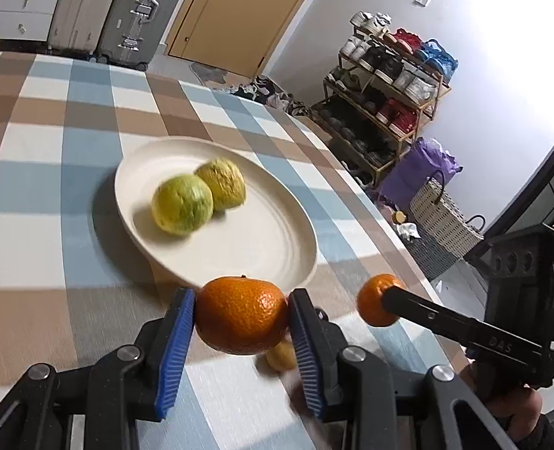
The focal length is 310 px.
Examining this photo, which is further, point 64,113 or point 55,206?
point 64,113

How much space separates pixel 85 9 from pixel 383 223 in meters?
1.659

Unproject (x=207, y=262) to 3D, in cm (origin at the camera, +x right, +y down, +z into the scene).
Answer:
(-5.6, 3.0, 23.9)

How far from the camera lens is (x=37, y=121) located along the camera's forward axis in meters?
0.232

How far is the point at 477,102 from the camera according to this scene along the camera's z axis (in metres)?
1.394

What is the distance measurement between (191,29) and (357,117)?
1.411 metres

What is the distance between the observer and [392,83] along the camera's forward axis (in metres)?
1.493

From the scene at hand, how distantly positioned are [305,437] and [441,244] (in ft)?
3.793

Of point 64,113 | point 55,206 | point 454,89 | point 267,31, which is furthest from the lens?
point 267,31

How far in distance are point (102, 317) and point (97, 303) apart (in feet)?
0.033

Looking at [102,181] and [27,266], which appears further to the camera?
[102,181]

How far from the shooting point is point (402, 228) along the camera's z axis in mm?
1025

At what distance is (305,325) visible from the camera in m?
0.102

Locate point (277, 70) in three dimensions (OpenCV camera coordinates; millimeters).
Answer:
(36, -1393, 2521)

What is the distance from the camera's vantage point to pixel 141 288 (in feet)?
0.636

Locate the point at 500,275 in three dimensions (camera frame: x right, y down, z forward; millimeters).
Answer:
(217, 49, 233)

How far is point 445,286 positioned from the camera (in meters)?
1.699

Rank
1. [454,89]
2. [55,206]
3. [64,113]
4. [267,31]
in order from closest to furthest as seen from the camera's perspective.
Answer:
[55,206] < [64,113] < [454,89] < [267,31]

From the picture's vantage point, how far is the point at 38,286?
14.6 cm

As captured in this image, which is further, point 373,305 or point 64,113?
point 64,113

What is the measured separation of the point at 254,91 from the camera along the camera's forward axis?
2067mm

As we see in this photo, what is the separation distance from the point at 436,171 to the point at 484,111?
67.6cm

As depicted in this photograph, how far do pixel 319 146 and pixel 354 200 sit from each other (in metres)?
0.167
